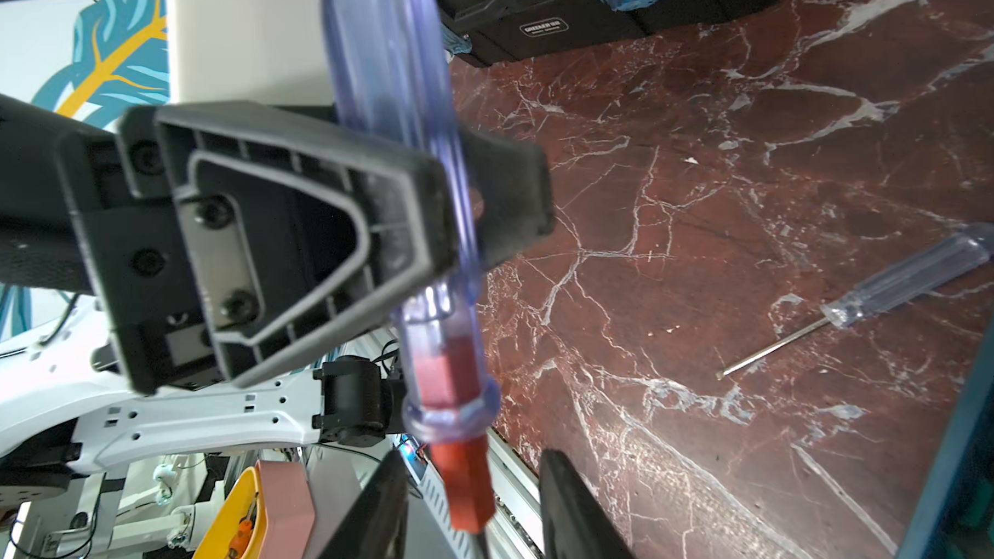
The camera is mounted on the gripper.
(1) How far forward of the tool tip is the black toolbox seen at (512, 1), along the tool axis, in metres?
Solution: ~0.360 metres.
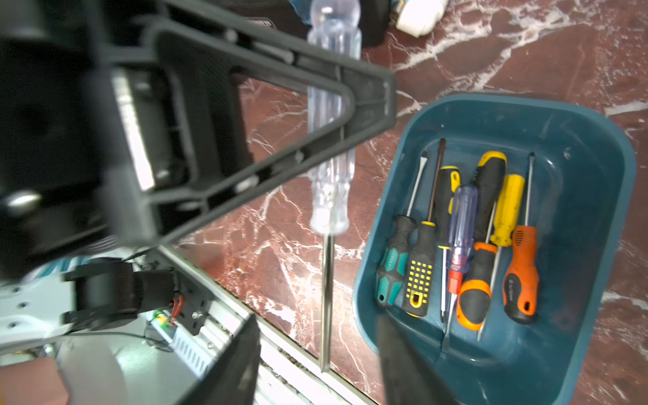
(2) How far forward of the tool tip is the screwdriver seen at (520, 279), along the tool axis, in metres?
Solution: ~0.096 metres.
